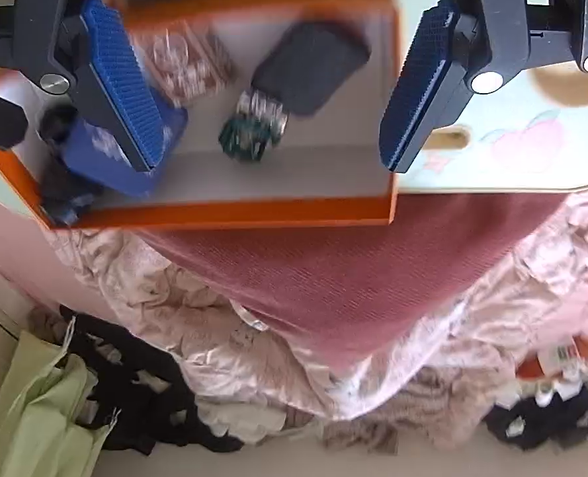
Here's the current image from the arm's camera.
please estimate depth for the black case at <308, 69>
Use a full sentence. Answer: The distance from the camera to the black case at <308, 69> comes out to 19.2 cm.
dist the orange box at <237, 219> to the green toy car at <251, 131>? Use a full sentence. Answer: A straight line from the orange box at <237, 219> to the green toy car at <251, 131> would be 5.4 cm long.
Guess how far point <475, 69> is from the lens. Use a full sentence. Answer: The image puts point <475, 69> at a depth of 7.0 cm.
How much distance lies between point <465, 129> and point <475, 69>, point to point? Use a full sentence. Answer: Point <465, 129> and point <475, 69> sit about 19.5 cm from each other.
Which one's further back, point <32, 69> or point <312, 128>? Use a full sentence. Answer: For point <32, 69> versus point <312, 128>, the deeper object is point <312, 128>.
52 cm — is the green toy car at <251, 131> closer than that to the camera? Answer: Yes
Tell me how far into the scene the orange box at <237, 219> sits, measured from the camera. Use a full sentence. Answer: Relative to the camera, the orange box at <237, 219> sits at a depth of 24.3 cm.
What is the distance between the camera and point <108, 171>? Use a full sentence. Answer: In camera coordinates, point <108, 171> has a depth of 23.3 cm.
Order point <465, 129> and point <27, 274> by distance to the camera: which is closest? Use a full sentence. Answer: Point <465, 129> and point <27, 274> differ in depth, and the closer of them is point <465, 129>.
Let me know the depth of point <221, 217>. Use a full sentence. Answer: In this image, the depth of point <221, 217> is roughly 24.5 cm.
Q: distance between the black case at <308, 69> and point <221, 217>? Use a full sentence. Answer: Measured point to point, the black case at <308, 69> and point <221, 217> are 10.4 cm apart.
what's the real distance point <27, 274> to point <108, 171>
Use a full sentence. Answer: The distance separating point <27, 274> and point <108, 171> is roughly 81.5 cm.
